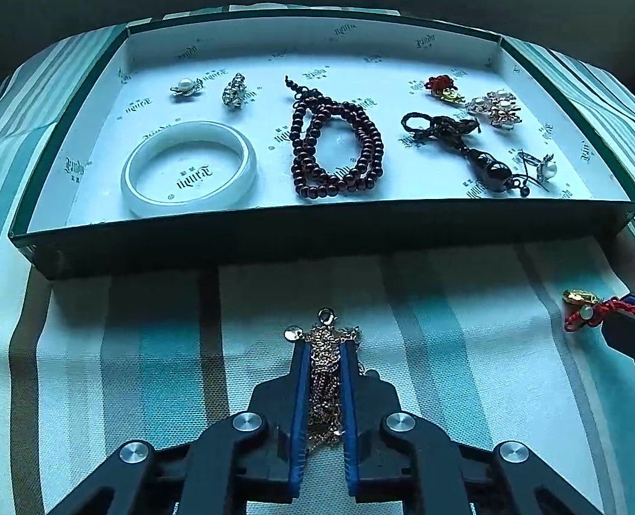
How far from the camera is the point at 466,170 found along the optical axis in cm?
19.5

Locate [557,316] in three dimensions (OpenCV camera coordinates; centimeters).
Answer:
(11.5, 2.8, 14.6)

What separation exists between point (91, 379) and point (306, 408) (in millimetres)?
89

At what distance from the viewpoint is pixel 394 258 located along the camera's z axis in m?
0.156

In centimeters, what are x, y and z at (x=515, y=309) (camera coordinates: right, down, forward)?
(9.0, 2.4, 14.7)

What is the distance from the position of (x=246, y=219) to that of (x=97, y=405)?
9.0 cm

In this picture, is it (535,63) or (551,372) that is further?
(535,63)

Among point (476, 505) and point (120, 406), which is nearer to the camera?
point (476, 505)

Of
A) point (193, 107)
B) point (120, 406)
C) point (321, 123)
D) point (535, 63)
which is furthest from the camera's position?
point (535, 63)

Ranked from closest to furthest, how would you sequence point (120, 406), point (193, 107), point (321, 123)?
point (120, 406) → point (321, 123) → point (193, 107)

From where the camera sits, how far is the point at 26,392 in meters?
0.106

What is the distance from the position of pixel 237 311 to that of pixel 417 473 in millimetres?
94

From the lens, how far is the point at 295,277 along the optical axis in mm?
147

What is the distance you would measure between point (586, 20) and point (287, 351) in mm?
904

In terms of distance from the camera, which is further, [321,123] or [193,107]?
[193,107]

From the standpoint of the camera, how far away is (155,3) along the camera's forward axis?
42.9 centimetres

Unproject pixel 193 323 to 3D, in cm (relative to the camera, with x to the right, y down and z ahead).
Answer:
(-4.8, 2.5, 13.2)

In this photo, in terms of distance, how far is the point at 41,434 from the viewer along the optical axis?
9.9 cm

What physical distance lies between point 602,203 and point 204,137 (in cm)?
21.7

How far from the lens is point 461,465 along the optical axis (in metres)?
0.061

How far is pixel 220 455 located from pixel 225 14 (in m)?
0.287

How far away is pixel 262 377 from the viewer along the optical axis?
0.406ft

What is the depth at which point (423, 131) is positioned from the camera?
7.79 inches
